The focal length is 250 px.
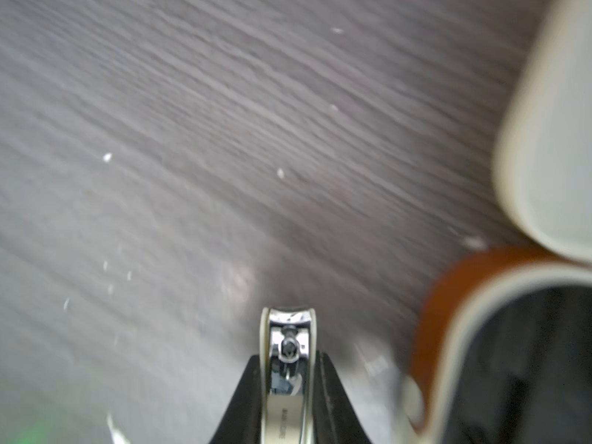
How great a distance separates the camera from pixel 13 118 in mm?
97

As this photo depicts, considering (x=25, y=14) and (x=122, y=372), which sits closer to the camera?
(x=25, y=14)

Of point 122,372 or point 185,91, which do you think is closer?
point 185,91

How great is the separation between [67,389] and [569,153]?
217mm

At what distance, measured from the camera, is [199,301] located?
0.102 metres

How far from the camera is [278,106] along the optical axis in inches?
3.38

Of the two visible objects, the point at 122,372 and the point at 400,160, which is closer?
the point at 400,160

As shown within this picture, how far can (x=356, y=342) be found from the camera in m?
0.098

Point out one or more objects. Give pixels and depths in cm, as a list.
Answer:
- cream-sided nail clipper [288,342]: 7.6 cm

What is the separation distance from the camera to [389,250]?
90 millimetres

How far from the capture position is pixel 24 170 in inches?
3.95

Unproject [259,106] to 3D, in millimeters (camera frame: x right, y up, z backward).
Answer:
(-13, 37, -87)

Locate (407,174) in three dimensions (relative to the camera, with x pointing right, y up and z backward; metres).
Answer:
(0.038, 0.015, -0.085)

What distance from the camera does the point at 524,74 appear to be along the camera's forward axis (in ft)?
0.247

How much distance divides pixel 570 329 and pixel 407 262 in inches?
2.00

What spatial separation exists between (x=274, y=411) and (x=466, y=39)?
117 mm

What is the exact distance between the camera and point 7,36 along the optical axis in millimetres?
92

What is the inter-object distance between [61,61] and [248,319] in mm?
114
